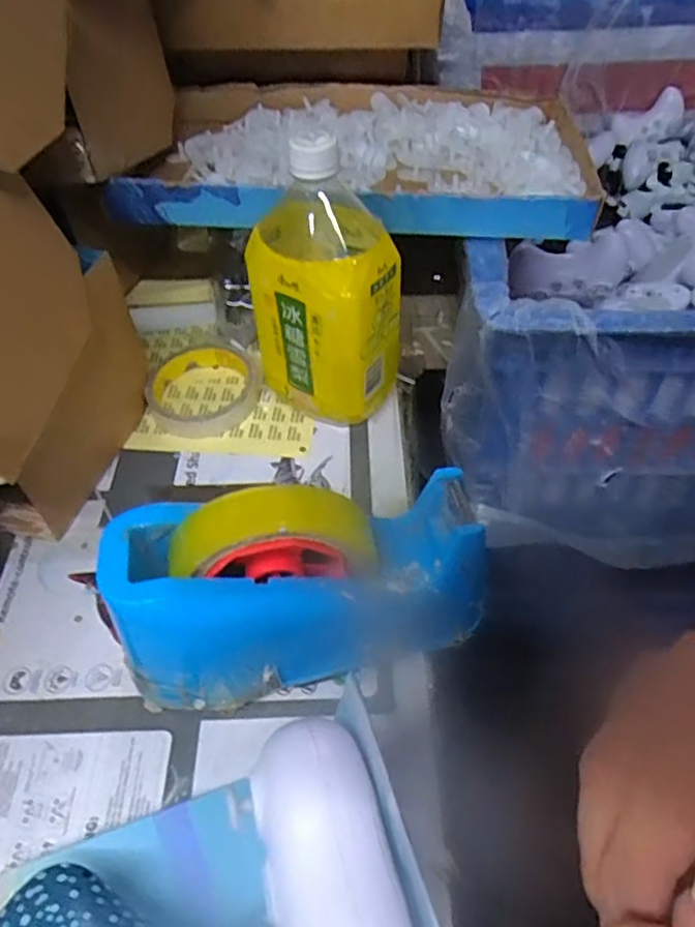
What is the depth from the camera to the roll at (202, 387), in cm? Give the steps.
Edge pixels: (146, 391), (261, 391)
Real span across the view ≈ 9.2 cm
Span in the image = 261 - 146 = 115 px
Focal length ≈ 630 px
Distance = focal length × real span / span in the image = 630 × 9.2 / 115 = 50.4 cm
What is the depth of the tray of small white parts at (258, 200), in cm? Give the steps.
Edge pixels: (104, 188), (600, 206)
Real span across the view ≈ 41.1 cm
Span in the image = √((600 - 104)² + (206 - 188)²) = 496 px
Distance = focal length × real span / span in the image = 630 × 41.1 / 496 = 52.2 cm
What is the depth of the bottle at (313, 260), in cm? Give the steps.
Edge pixels: (323, 131), (322, 419)
Real span across the view ≈ 20.4 cm
Span in the image = √((323 - 322)² + (419 - 131)²) = 288 px
Distance = focal length × real span / span in the image = 630 × 20.4 / 288 = 44.6 cm
